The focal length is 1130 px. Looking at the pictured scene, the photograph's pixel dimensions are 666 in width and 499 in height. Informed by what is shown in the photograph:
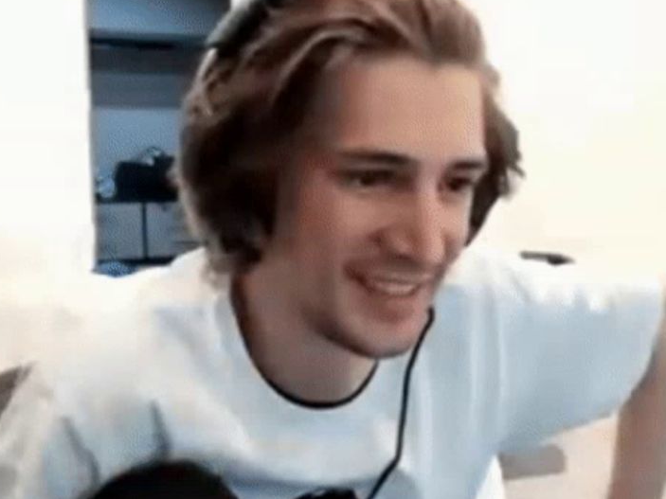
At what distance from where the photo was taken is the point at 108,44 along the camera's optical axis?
184 cm

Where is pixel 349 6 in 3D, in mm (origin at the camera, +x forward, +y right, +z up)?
(551, 8, 118)

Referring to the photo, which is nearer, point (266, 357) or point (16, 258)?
point (266, 357)

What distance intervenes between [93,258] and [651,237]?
63.1 inches

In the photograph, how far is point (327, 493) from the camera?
631 mm

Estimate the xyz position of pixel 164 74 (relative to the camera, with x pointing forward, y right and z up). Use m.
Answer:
(1.70, -0.25, 0.26)

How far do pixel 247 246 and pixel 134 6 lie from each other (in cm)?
130

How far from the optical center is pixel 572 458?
72 centimetres

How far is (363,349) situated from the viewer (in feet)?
1.94

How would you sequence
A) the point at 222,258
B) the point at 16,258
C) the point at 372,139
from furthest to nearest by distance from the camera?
1. the point at 16,258
2. the point at 222,258
3. the point at 372,139

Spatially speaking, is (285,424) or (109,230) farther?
(109,230)

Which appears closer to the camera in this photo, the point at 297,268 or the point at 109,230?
the point at 297,268

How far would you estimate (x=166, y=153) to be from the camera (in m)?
1.52

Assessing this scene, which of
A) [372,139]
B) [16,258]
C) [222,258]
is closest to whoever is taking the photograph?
[372,139]

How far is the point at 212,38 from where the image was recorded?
2.15 feet

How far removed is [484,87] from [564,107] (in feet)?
0.47

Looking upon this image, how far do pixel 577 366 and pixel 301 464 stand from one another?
0.19 metres

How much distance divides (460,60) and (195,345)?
20cm

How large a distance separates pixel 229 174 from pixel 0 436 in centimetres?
19

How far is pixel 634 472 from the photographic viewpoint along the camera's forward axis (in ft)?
1.80

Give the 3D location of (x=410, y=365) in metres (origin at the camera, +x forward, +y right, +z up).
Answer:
(0.67, 0.05, -0.07)

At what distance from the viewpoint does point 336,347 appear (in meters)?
0.62

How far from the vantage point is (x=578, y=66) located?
43 cm
